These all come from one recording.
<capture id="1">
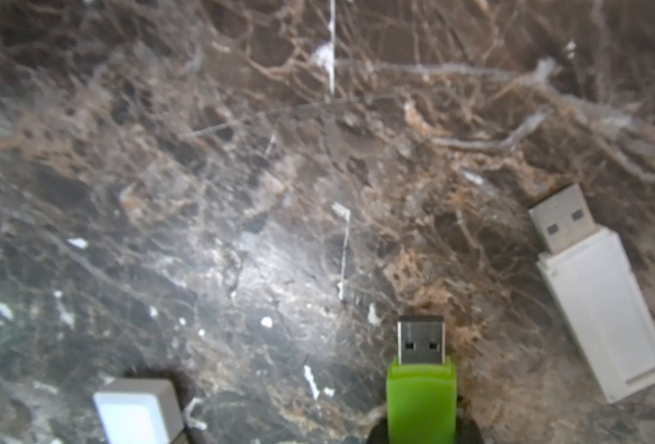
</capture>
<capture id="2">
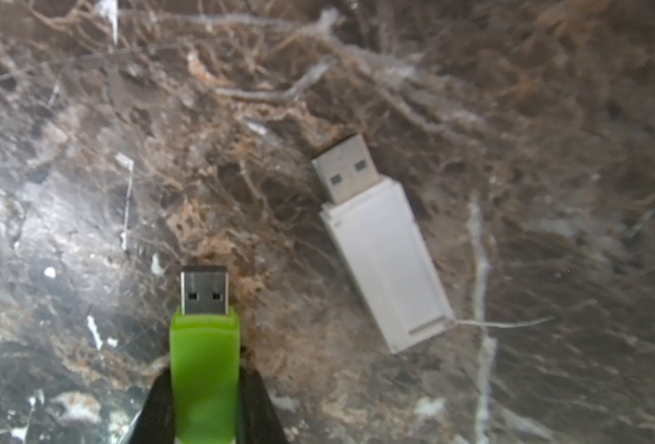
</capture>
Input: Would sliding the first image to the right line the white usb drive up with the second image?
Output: No.
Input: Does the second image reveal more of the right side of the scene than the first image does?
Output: Yes.
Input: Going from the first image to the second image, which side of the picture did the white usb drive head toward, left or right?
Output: Left.
